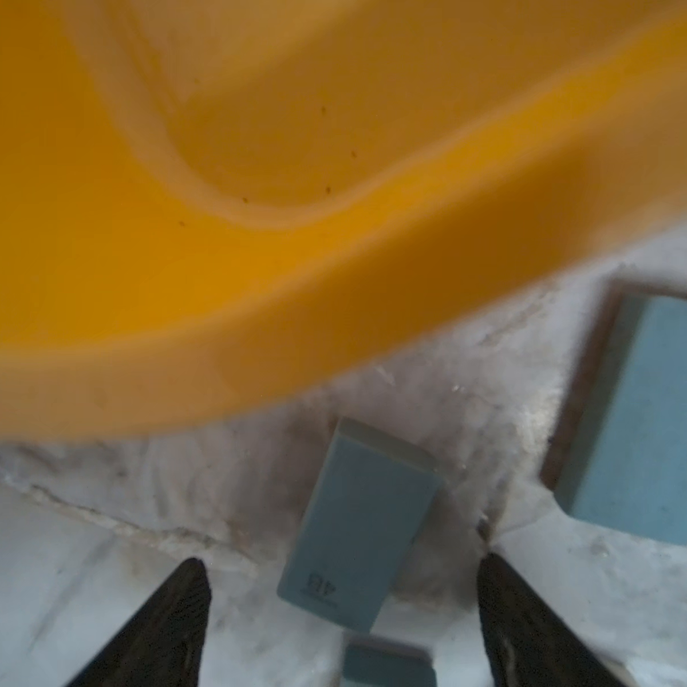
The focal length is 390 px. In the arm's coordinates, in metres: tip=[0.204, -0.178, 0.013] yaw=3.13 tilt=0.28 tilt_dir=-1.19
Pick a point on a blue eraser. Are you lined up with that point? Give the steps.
Blue eraser: pixel (371, 666)
Going straight down, the gripper lands at: (344, 576)
Gap right in the picture ≈ 0.006 m
Gap up in the picture ≈ -0.025 m
Picture right, in the arm's axes = (cos(yaw), sin(yaw)) = (cos(3.13), sin(3.13)) = (-1.000, 0.012)
Picture up, in the arm's axes = (-sin(yaw), cos(yaw)) = (-0.012, -1.000)
Move = gap right × picture right + gap up × picture up = 0.006 × (-1.000, 0.012) + (-0.025) × (-0.012, -1.000) = (-0.006, 0.025) m
New position = tip + move = (0.204, -0.178) + (-0.006, 0.025) = (0.198, -0.153) m
Length of the move = √((-0.006)² + 0.025²) = 0.026 m
Lined up (within 0.02 m)? 0.026 ≥ 0.02, so no
